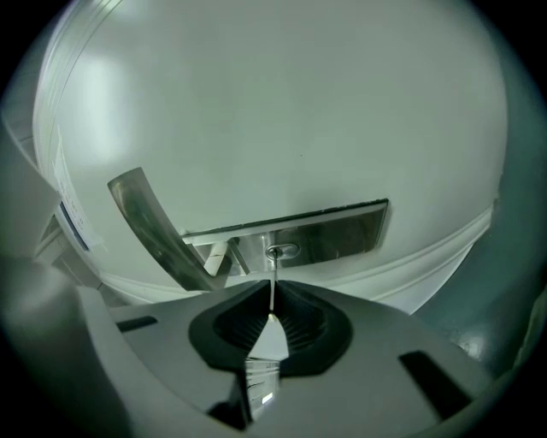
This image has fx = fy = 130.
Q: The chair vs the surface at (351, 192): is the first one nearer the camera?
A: I can't see the chair here.
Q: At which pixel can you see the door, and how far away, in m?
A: (299, 112), 0.085m
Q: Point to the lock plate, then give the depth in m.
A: (338, 228), 0.131m
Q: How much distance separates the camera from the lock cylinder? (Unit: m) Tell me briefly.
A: 0.145m from the camera.
